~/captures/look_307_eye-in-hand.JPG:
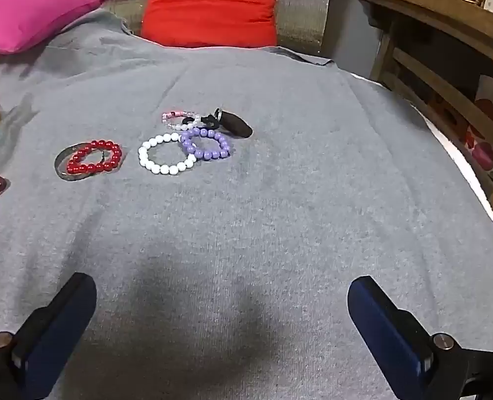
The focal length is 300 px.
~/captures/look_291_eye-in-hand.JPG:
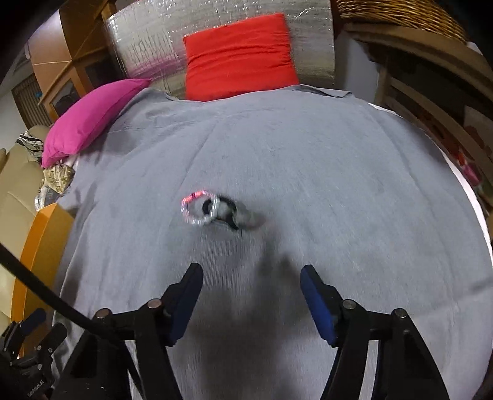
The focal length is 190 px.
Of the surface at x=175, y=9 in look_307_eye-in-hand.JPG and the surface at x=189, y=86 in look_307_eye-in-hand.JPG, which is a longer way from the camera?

The surface at x=175, y=9 in look_307_eye-in-hand.JPG lies farther out.

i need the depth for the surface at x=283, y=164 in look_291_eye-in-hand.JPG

236 millimeters from the camera.

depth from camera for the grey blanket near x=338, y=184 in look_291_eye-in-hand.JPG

Close to 204 millimeters.

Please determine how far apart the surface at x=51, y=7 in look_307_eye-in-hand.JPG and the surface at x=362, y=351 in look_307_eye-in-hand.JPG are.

I get 822 millimeters.

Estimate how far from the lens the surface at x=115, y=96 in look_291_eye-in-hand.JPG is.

380 millimeters from the camera.

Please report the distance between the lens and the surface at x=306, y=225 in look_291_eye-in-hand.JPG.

About 182 millimeters from the camera.

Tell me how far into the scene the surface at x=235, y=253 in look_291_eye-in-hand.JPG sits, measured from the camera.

Estimated at 176 millimeters.

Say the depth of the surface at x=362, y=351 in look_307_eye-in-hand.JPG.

193 millimeters from the camera.

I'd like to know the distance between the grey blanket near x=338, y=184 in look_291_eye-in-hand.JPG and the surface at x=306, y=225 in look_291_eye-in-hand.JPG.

Close to 71 millimeters.

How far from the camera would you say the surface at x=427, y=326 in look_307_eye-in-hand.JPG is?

The camera is 207 millimeters from the surface at x=427, y=326 in look_307_eye-in-hand.JPG.

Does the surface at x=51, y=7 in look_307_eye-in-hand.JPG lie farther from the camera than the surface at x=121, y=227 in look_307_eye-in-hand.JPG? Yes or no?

yes

